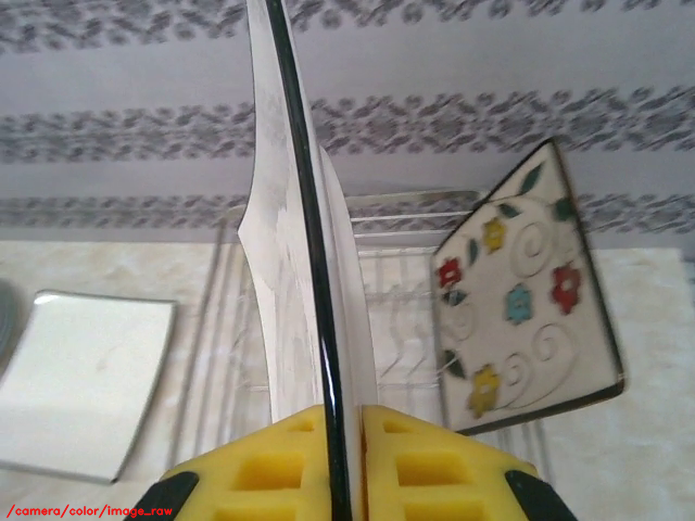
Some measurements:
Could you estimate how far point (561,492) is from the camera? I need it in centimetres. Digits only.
41
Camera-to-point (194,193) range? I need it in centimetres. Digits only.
52
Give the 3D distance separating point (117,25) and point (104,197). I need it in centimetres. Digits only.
27
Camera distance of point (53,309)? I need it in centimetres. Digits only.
60
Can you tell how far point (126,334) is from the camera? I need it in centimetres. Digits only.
56
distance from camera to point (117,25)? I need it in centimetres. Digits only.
33
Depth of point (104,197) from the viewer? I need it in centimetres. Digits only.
55
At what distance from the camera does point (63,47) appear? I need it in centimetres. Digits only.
36
